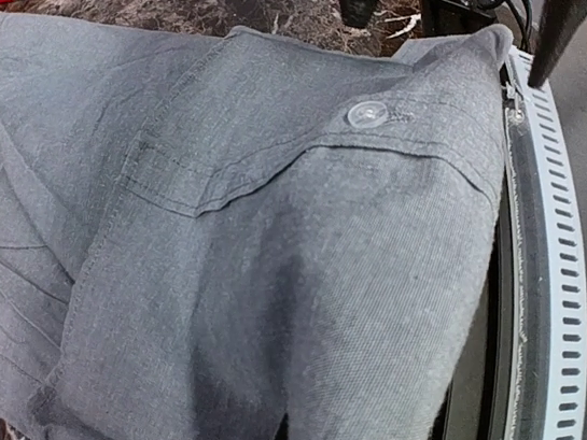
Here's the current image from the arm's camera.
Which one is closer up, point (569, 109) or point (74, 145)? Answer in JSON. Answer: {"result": "point (74, 145)"}
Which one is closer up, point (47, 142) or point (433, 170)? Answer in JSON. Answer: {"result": "point (433, 170)"}
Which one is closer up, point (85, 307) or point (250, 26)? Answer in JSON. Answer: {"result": "point (85, 307)"}
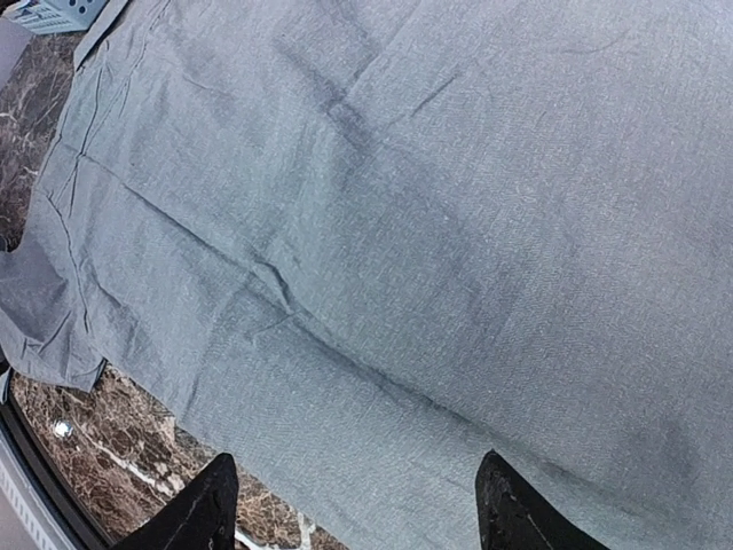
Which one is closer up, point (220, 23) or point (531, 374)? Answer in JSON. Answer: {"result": "point (531, 374)"}
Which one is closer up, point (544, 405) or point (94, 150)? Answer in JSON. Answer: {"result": "point (544, 405)"}
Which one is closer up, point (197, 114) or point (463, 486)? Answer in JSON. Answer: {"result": "point (463, 486)"}
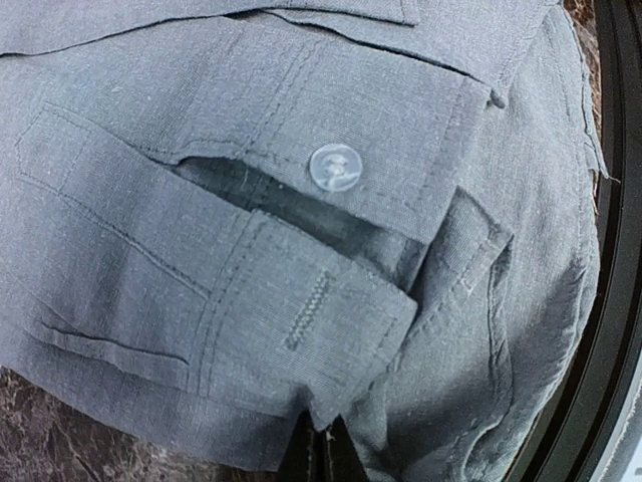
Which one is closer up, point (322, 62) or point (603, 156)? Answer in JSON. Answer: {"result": "point (322, 62)"}
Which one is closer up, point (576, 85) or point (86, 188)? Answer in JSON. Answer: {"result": "point (86, 188)"}
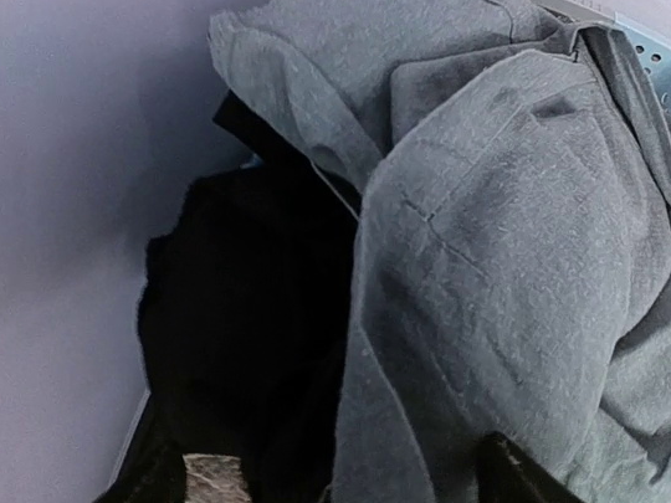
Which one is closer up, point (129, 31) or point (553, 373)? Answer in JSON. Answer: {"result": "point (553, 373)"}
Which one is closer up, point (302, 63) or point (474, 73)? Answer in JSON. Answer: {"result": "point (302, 63)"}
